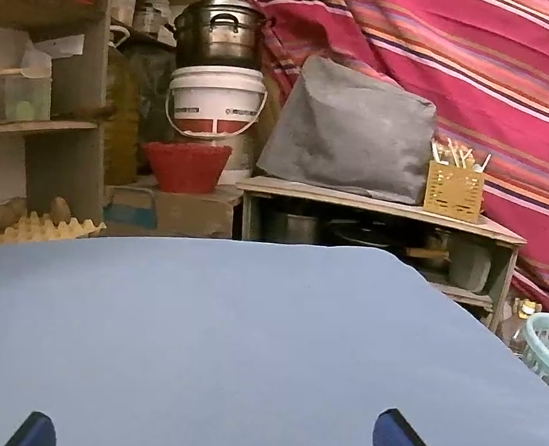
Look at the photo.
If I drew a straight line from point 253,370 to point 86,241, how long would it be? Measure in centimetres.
Just about 43 cm.
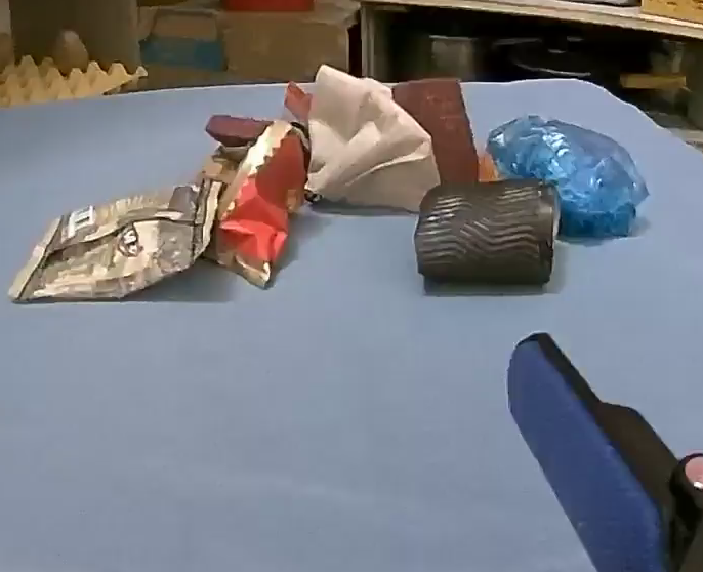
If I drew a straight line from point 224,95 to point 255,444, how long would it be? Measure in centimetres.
Just about 46 cm.
